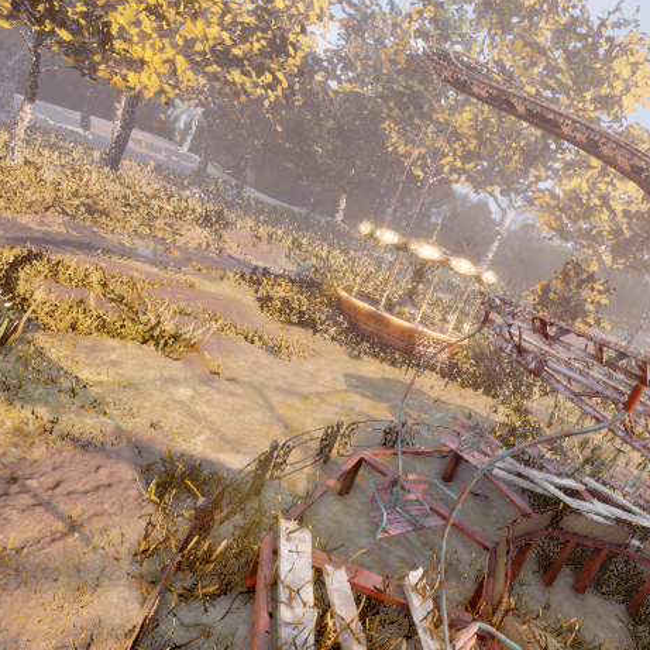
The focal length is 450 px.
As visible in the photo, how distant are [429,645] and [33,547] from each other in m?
4.11

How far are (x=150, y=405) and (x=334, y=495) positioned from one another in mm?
3726

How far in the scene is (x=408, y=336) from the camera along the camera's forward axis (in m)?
22.0

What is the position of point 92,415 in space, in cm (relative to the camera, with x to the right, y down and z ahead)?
(-367, 146, 741)

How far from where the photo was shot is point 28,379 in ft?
26.0

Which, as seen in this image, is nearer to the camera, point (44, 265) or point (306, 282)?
point (44, 265)

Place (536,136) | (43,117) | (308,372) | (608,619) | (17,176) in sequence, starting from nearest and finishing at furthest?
(608,619) < (308,372) < (17,176) < (536,136) < (43,117)

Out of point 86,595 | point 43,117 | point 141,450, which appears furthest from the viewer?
point 43,117

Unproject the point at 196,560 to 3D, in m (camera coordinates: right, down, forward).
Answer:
(-1.42, 2.64, 5.04)

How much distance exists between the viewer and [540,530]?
7302mm

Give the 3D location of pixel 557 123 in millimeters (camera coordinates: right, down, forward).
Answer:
(12373, -10622, 23529)

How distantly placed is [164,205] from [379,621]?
119 ft

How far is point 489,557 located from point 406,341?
53.6 feet

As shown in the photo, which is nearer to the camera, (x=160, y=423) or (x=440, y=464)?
(x=160, y=423)

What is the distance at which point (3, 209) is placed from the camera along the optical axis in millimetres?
22026

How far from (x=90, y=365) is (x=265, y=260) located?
98.3 ft

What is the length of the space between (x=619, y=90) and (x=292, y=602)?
62044mm

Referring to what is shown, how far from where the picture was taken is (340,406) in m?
12.0

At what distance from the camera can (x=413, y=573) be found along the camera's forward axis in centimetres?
509

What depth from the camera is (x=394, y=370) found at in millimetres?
17662

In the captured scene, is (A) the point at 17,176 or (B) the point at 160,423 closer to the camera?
(B) the point at 160,423

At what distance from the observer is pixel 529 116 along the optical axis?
24.8m

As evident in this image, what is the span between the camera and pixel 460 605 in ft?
21.1
